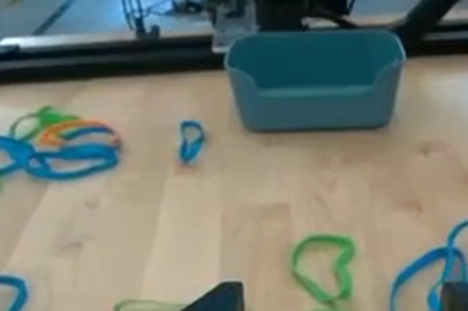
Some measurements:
Which way does the teal basket at (334,76) need to move, left or right, to be horizontally centred in the photo?

Left.

Looking at the gripper camera image, is the teal basket at (334,76) wider than 7 centimeters?

Yes.

